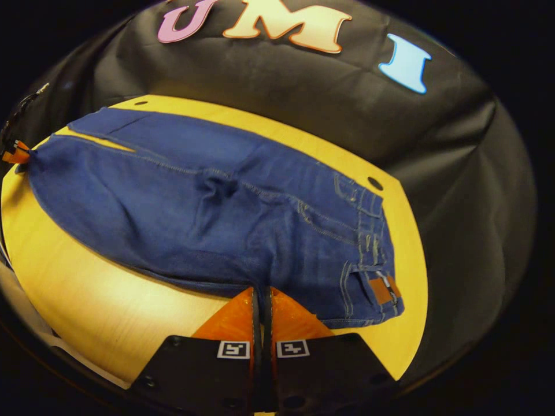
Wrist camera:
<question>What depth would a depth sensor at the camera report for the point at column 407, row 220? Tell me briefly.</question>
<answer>It's about 37.8 centimeters away.</answer>
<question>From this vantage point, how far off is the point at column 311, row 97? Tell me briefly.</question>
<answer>44.1 centimeters from the camera.</answer>
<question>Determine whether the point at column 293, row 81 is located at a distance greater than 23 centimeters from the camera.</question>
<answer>Yes</answer>
